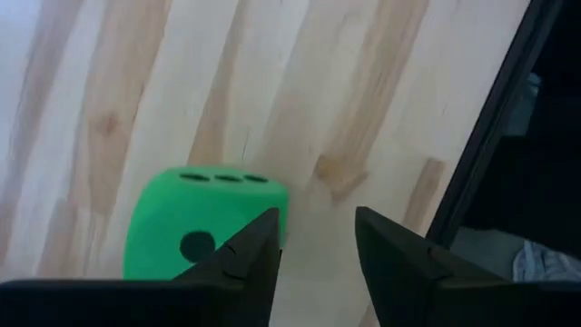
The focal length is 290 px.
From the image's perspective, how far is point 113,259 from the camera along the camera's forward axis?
0.23m

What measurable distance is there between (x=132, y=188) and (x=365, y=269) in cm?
19.8

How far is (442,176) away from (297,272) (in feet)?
0.44

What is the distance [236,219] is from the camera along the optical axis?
5.84 inches

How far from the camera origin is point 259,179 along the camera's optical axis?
200 mm

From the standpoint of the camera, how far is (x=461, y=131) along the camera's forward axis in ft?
0.70

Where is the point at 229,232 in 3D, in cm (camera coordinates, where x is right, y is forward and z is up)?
(-3.2, 14.8, -3.3)

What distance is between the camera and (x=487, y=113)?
210 mm

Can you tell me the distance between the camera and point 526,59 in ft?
0.66

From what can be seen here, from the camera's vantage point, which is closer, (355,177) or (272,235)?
(272,235)

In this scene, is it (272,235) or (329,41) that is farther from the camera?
(329,41)

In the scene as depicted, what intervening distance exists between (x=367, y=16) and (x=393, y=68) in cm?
4.0

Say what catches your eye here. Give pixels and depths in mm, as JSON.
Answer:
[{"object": "bright green soft cube die", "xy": [204, 222], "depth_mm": 146}]

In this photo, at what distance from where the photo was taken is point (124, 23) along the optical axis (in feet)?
0.68

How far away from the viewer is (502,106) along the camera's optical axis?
20.8cm

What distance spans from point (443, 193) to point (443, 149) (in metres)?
0.03

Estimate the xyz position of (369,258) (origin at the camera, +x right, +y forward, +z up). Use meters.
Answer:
(0.024, 0.091, -0.029)
